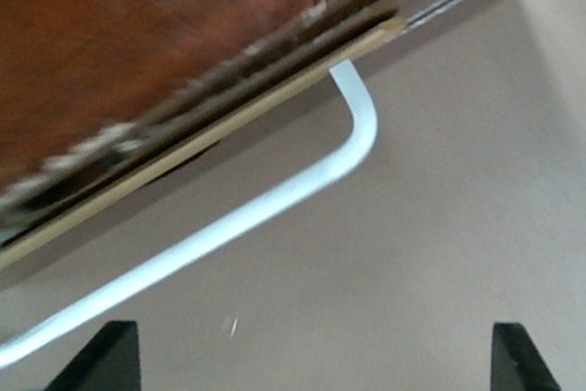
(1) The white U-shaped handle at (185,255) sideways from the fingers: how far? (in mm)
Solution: left by 46 millimeters
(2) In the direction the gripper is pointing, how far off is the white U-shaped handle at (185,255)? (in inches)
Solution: 1.5 inches
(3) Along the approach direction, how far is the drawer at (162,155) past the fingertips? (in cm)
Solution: 2.2 centimeters
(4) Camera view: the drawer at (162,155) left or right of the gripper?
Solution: left
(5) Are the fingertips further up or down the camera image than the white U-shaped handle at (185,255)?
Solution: down
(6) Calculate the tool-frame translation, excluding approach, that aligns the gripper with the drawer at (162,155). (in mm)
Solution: left by 47 millimeters and up by 52 millimeters
